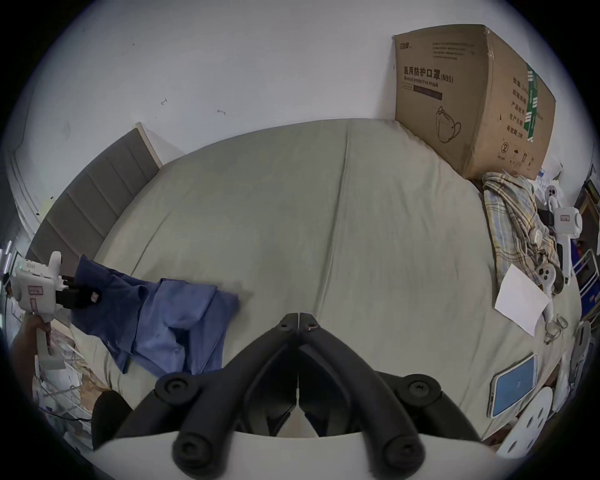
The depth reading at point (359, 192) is 14 inches.
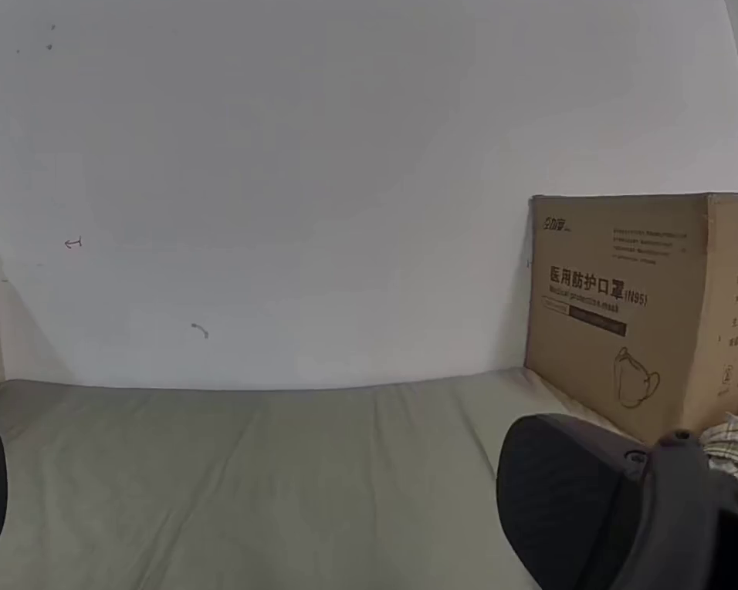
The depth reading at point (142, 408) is 36 inches.
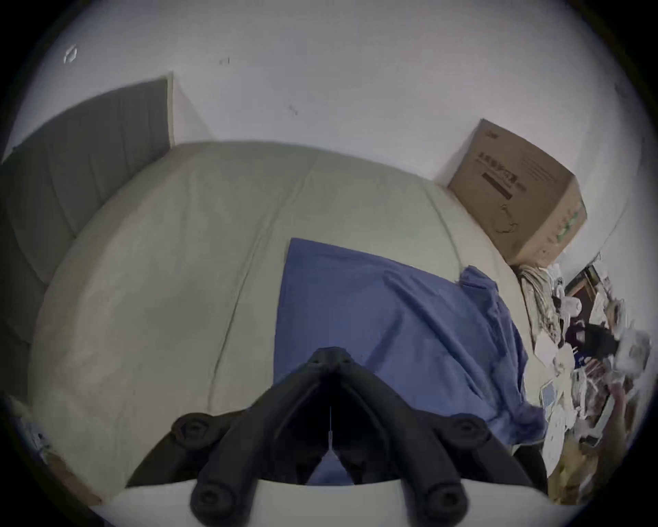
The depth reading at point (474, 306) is 14 inches.
